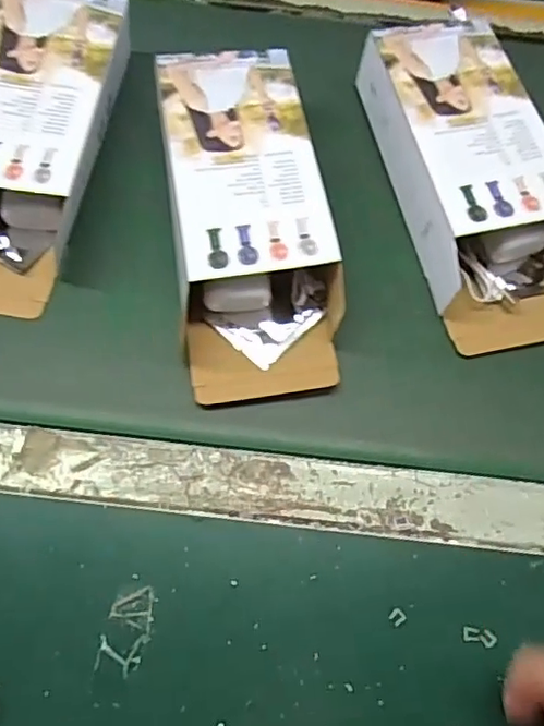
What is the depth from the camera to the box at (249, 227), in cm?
44.5
